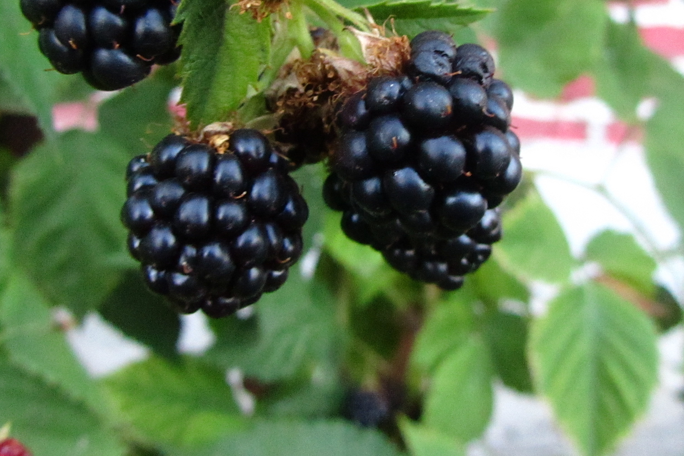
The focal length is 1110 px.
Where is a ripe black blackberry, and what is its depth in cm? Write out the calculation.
Position in the image: (428, 162)
Edges: (411, 275), (445, 33)
Apparent size = √((445 − 411)² + (275 − 33)²) = 244 px
True size ≈ 2.3 cm
Depth = focal length × true size ÷ apparent size = 1110 × 2.3 ÷ 244 = 10.5 cm
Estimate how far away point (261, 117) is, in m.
0.113
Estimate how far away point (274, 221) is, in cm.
11.1
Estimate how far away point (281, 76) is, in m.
0.112
